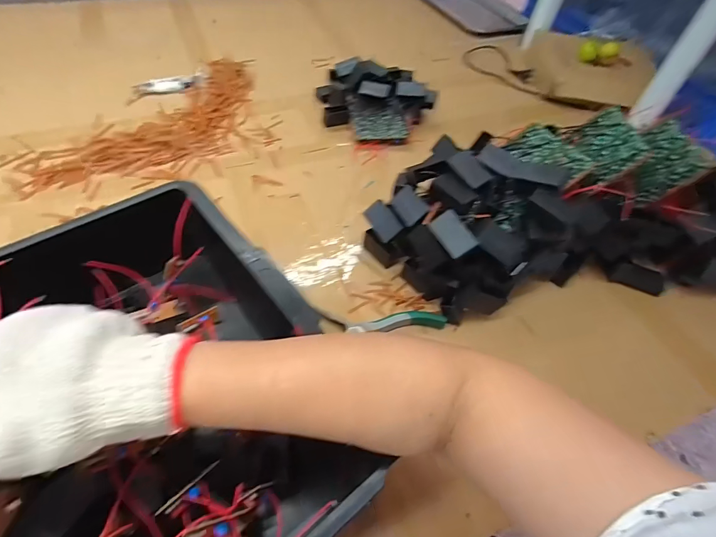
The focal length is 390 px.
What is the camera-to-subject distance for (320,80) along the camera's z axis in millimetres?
762

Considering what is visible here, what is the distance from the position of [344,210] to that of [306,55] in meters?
0.486

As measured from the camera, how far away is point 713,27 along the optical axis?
612mm

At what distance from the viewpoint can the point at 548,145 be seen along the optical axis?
46.7 centimetres

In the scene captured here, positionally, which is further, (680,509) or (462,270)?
(462,270)

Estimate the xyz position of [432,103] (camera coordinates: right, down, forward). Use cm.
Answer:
(13.0, -28.7, 67.8)

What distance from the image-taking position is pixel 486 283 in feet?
1.418

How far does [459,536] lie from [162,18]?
3.533 ft

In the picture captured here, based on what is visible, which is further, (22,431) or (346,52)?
(346,52)

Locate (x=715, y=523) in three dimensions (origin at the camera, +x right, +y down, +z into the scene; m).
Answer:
(0.129, 0.092, 0.141)

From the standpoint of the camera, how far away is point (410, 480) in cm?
33.9

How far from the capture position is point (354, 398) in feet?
0.731

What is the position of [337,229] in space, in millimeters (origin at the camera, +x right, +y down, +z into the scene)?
(-28, -53, 533)

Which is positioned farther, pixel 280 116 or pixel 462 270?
pixel 280 116

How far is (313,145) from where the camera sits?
0.636 metres

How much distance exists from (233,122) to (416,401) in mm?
587

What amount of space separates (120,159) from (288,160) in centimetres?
24.0

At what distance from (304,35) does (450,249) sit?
29.73 inches

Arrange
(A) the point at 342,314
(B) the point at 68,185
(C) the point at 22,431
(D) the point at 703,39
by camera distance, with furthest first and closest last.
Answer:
(D) the point at 703,39
(B) the point at 68,185
(A) the point at 342,314
(C) the point at 22,431

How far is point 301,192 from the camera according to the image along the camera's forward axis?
0.565 m

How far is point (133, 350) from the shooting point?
8.26 inches

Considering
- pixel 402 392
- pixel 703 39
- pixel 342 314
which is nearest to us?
pixel 402 392

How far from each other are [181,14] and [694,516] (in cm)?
112.1
